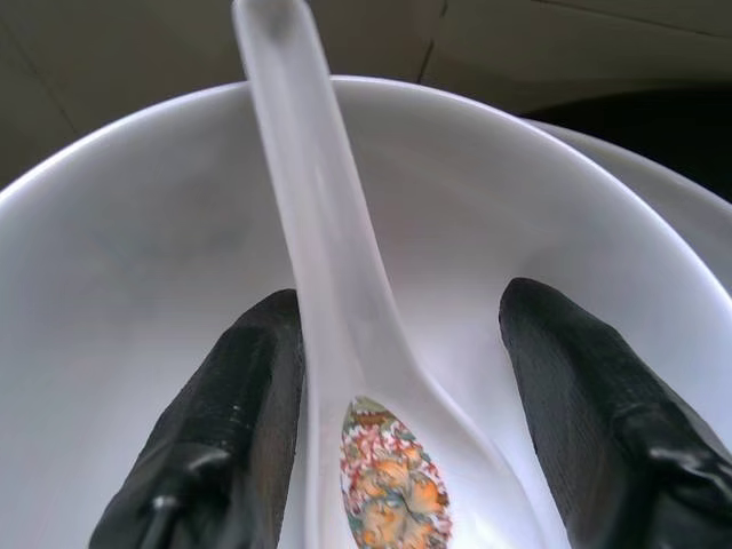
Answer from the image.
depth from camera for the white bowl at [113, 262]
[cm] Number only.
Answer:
9.9
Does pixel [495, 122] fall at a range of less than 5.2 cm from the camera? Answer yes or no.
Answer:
no
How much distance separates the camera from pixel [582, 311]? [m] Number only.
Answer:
0.079
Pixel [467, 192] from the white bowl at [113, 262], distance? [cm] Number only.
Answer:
8.0
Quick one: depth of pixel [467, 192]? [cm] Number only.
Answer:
10.7
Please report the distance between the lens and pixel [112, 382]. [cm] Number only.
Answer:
9.3
